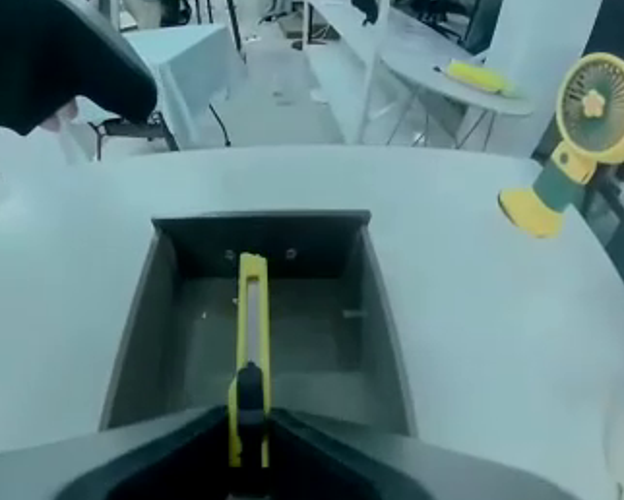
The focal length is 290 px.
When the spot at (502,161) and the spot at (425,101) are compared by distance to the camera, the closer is the spot at (502,161).
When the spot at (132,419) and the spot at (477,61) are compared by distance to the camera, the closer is the spot at (132,419).
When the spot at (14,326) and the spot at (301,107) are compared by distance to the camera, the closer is the spot at (14,326).
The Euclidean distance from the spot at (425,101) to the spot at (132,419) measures 215 centimeters.
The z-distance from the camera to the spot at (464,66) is 78 centimeters.
